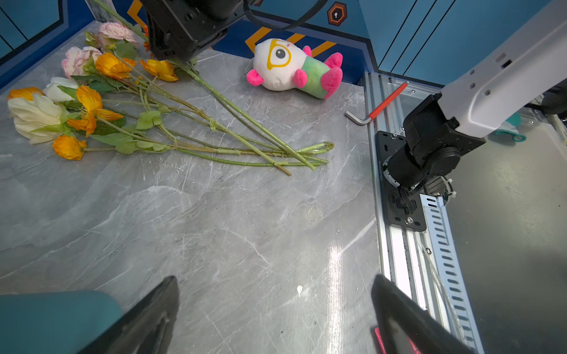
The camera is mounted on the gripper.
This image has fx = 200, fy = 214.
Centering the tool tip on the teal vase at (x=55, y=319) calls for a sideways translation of 17.0 centimeters to the left.
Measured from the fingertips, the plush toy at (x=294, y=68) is 40.5 centimeters away.
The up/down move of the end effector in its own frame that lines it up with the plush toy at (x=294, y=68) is 8.5 centimeters up.
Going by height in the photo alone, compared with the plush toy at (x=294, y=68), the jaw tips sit lower.
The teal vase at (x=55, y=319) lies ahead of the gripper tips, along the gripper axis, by 3.1 centimeters.
